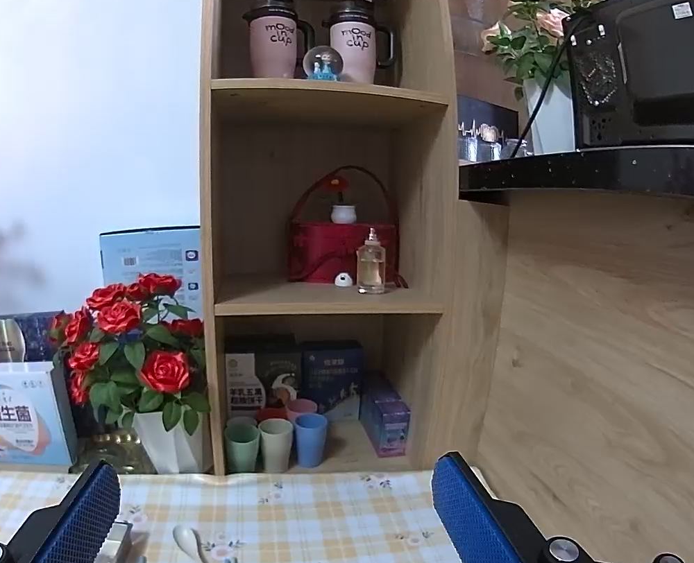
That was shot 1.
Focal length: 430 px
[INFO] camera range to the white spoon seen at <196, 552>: 20.8 inches
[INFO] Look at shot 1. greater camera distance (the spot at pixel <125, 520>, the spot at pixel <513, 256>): the spot at pixel <513, 256>
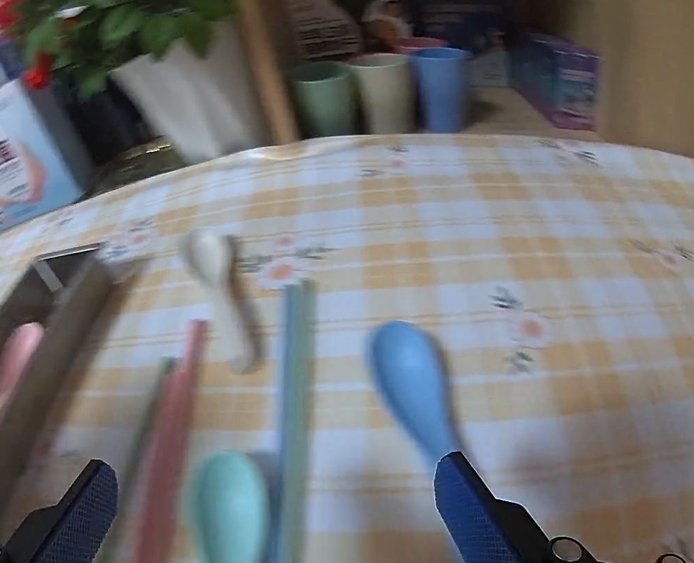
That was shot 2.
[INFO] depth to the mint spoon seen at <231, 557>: 6.1 inches
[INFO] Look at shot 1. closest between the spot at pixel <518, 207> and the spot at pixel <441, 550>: the spot at pixel <441, 550>
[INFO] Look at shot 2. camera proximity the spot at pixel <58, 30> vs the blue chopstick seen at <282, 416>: the blue chopstick seen at <282, 416>
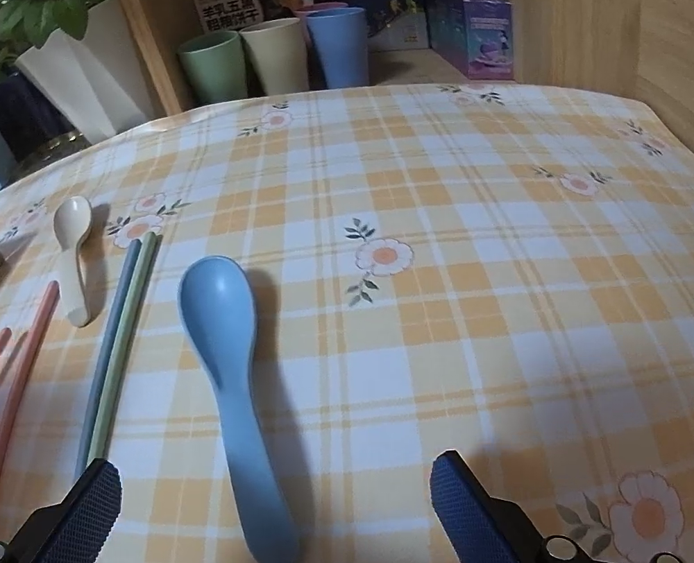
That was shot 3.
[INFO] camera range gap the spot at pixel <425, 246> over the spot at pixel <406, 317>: 1.4 inches
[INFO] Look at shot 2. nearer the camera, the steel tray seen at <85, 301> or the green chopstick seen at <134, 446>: the green chopstick
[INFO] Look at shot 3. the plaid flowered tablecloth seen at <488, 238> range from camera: 9.2 inches
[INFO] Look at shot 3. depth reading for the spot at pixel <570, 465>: 5.4 inches
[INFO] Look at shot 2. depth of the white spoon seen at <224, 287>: 11.2 inches
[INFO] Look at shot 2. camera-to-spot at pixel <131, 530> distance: 6.9 inches
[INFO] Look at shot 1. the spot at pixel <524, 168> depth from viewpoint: 21.6 inches
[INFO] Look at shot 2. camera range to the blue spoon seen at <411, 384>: 8.4 inches
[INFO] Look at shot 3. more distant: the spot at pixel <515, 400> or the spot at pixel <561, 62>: the spot at pixel <561, 62>
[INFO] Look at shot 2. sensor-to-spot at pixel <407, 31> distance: 21.3 inches
